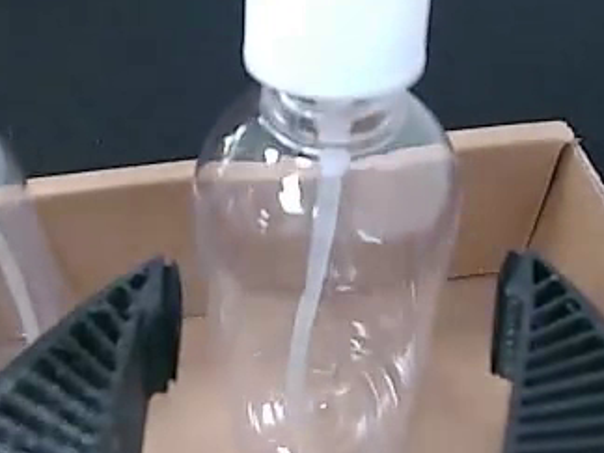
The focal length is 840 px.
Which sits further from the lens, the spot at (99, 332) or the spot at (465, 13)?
spot at (465, 13)
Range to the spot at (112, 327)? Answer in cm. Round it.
11
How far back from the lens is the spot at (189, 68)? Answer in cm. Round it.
25
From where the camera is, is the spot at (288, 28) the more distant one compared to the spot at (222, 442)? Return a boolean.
False
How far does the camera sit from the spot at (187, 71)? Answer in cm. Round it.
25
